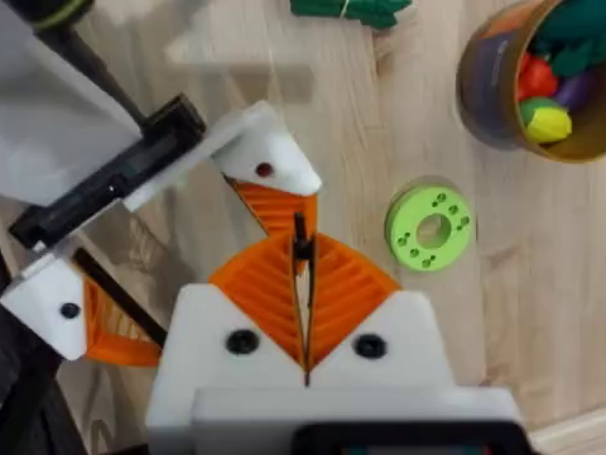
point (174, 33) depth estimate	0.38 metres
camera depth of point (471, 120)	0.46 metres
point (402, 33) distance from viewpoint	0.42 metres
point (110, 394) camera distance	0.46 metres
camera depth of point (349, 135)	0.44 metres
distance camera to point (254, 258)	0.18 metres
